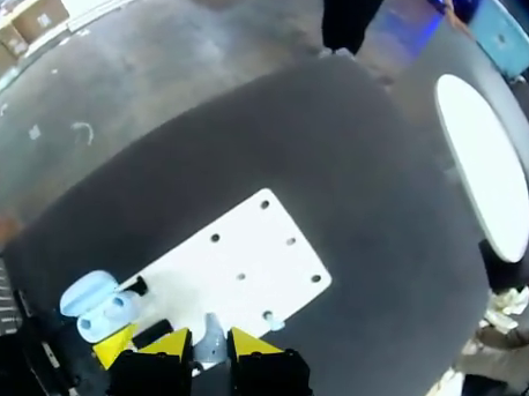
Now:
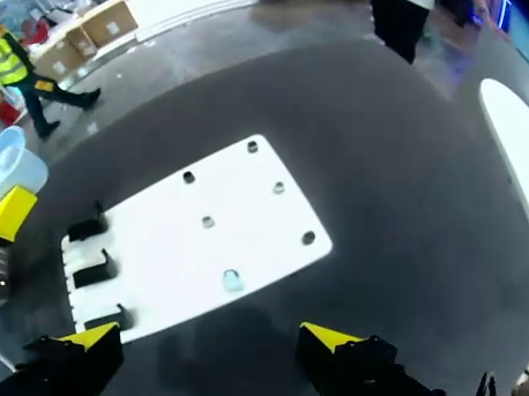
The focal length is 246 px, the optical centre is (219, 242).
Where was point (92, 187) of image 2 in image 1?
[109, 247]
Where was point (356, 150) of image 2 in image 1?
[342, 195]
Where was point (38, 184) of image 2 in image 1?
[140, 315]
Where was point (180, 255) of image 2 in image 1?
[224, 306]
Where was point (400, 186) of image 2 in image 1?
[374, 222]
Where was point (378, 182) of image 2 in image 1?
[359, 223]
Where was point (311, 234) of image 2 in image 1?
[317, 276]
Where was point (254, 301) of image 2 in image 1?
[285, 327]
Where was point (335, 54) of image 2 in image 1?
[316, 82]
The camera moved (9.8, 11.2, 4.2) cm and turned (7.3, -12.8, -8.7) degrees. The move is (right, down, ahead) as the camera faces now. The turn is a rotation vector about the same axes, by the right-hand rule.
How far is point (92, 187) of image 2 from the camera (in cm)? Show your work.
Match in image 1: (109, 247)
Lens distortion: too large to triangulate
Depth ≈ 31.4 cm
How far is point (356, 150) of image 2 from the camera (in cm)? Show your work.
Match in image 1: (342, 195)
Lens distortion: too large to triangulate
Depth ≈ 24.3 cm
